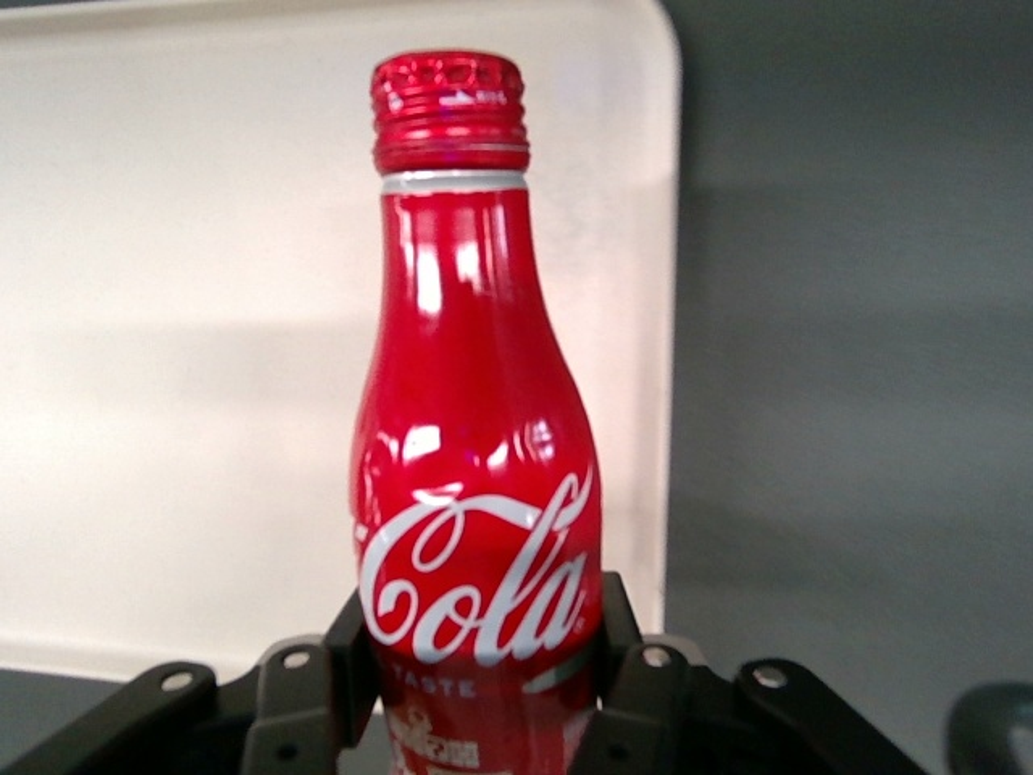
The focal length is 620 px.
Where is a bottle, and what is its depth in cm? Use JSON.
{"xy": [475, 469], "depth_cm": 11.1}
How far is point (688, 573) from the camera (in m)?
0.233
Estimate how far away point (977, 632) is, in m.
0.219
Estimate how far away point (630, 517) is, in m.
0.231
